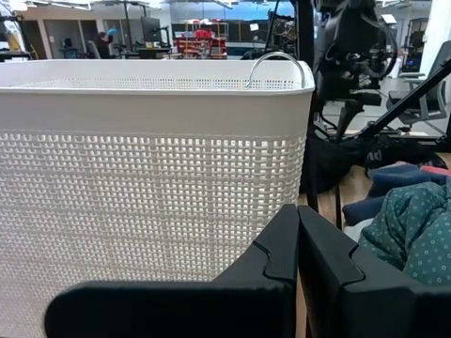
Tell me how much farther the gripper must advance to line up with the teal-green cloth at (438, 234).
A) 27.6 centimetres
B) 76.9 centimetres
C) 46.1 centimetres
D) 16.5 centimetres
D) 16.5 centimetres
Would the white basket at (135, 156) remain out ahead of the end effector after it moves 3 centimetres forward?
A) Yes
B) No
A) Yes
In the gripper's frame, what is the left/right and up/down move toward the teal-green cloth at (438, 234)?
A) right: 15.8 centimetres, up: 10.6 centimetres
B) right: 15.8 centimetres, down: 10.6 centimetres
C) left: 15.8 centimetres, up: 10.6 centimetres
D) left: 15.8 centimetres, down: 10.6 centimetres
B) right: 15.8 centimetres, down: 10.6 centimetres
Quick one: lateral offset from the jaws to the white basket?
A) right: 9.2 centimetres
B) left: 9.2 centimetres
B) left: 9.2 centimetres
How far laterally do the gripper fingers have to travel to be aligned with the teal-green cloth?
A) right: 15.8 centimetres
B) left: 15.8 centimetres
A) right: 15.8 centimetres
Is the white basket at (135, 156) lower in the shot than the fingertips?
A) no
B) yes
A) no
